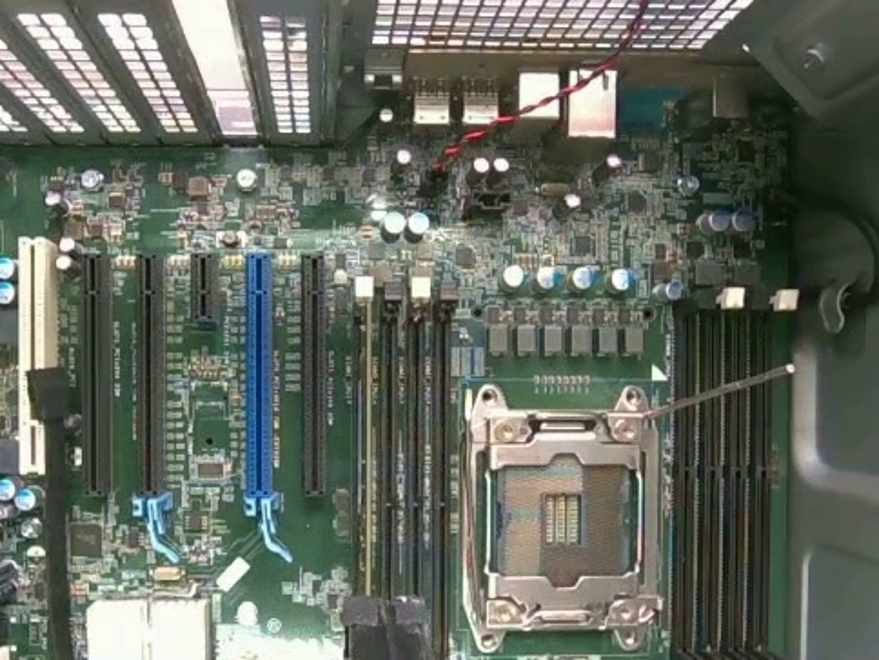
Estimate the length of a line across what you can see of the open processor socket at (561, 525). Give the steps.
Actual span ≈ 8.4 cm
Edge pixels: (561, 410), (561, 630)
Apparent span = 630 - 410 = 220 px
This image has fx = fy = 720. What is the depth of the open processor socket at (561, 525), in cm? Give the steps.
Depth = focal length · actual span / apparent span = 720 · 8.4 / 220 = 27.5 cm
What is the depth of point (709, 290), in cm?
25.7
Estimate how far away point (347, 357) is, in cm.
27.3
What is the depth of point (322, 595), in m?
0.274
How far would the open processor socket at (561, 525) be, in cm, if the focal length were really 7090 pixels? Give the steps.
Depth = focal length · actual span / apparent span = 7090 · 8.4 / 220 = 270.7 cm
